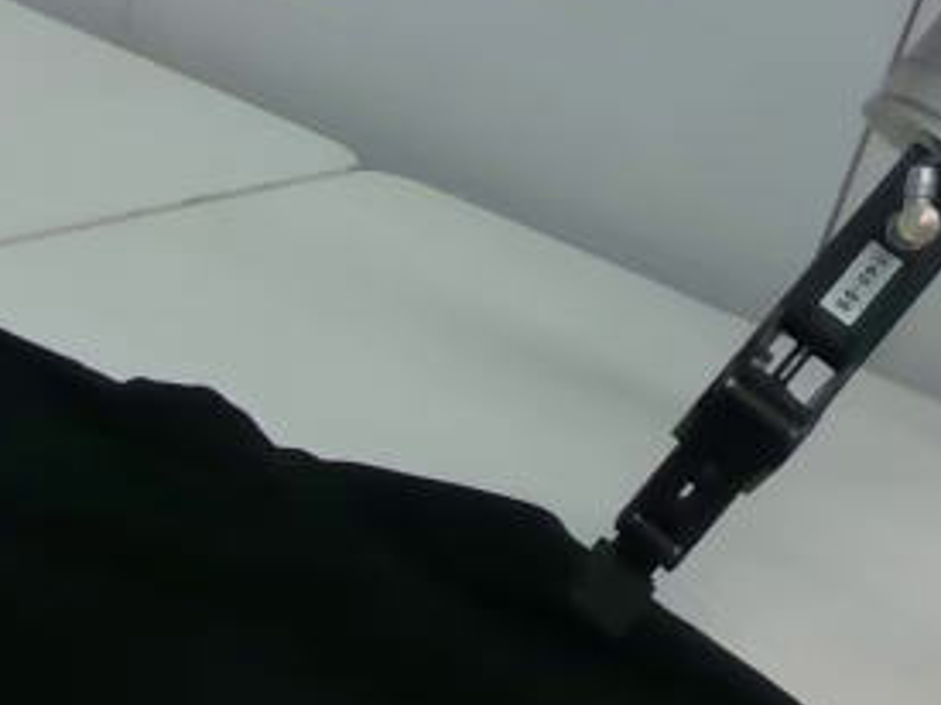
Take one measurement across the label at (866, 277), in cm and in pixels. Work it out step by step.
Physical size ≈ 2.0 cm
Edge pixels: (833, 316), (889, 251)
Size in pixels = √((889 − 833)² + (316 − 251)²) = 86 px
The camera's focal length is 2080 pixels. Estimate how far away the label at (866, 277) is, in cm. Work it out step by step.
Depth = focal length × physical size ÷ size in pixels = 2080 × 2.0 ÷ 86 = 48.4 cm
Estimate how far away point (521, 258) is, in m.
0.909
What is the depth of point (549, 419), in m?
0.720
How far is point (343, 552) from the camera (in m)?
0.548
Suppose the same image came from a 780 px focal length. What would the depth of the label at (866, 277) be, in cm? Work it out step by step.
Depth = focal length × physical size ÷ size in pixels = 780 × 2.0 ÷ 86 = 18.1 cm
